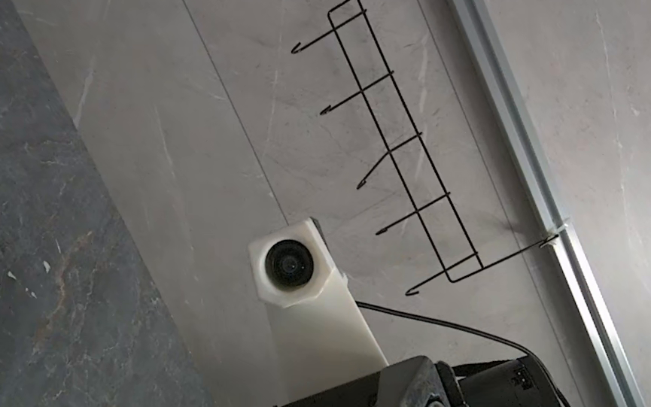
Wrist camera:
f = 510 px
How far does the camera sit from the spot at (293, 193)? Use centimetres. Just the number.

66.4

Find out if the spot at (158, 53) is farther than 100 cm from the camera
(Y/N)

N

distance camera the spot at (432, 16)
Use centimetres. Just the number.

63.5

